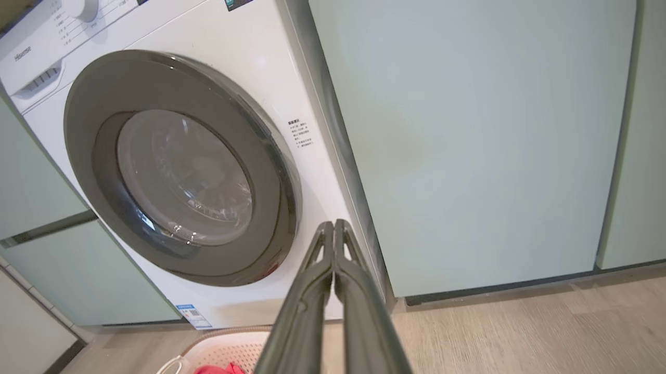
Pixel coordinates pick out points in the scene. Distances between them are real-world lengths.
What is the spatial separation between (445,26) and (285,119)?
26.4 centimetres

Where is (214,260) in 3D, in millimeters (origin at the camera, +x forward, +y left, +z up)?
(561, 263, -161)

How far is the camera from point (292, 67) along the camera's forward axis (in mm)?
375

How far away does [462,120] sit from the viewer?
15.41 inches

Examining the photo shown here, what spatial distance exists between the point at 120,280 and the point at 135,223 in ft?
0.950

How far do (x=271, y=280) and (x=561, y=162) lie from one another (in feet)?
2.034

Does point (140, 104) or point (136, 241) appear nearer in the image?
point (140, 104)

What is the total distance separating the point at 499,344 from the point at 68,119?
3.093 ft

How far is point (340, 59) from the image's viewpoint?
368 mm

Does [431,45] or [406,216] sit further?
[406,216]

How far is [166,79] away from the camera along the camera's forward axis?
0.376m

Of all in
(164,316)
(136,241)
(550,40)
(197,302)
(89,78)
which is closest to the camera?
(550,40)

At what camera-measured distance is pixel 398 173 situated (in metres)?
0.442

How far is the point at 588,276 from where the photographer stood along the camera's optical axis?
0.530m

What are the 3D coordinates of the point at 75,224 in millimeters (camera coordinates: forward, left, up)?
(623, 659, -94)

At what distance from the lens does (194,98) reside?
387 millimetres

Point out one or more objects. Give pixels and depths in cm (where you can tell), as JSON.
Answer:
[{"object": "knob", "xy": [77, 7]}, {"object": "tall cabinet", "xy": [468, 145], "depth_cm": 40.8}]

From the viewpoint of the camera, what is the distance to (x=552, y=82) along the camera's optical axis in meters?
0.354
